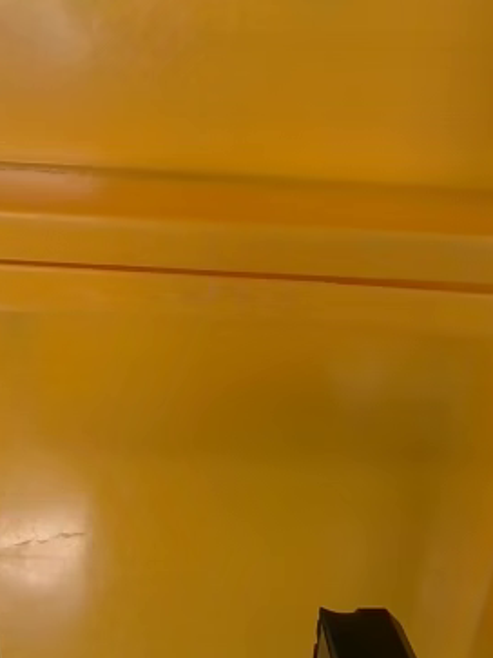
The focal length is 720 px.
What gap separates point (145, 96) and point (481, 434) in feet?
0.659

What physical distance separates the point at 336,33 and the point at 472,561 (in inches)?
9.53

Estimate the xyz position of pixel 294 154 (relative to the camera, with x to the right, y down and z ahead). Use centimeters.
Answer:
(1.8, -6.5, 26.8)

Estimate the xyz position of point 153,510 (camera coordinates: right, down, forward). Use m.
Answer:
(-0.041, 0.079, 0.312)

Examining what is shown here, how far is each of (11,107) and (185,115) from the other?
63 mm

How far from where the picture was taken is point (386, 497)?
32.7cm

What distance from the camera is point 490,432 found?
32.3 cm

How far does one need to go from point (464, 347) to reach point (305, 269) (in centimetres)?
11.7

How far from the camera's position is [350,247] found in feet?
0.716

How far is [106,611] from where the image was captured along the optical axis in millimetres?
328

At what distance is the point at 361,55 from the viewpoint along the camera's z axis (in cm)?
26.0

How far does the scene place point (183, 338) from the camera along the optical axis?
0.940 ft

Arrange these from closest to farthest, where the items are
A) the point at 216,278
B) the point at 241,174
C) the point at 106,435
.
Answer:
1. the point at 216,278
2. the point at 241,174
3. the point at 106,435

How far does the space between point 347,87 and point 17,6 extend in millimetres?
122

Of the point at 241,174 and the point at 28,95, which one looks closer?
the point at 28,95

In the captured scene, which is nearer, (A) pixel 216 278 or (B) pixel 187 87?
(A) pixel 216 278

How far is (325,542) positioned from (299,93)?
0.643 feet

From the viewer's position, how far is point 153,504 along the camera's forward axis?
311mm

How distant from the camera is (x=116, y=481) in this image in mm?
305

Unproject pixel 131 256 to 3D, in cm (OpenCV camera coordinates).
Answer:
(-3.4, -2.2, 20.9)

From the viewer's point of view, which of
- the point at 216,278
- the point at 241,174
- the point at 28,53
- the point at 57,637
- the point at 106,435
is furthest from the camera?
the point at 57,637

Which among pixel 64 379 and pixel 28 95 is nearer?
pixel 28 95

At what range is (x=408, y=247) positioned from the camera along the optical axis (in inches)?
8.71
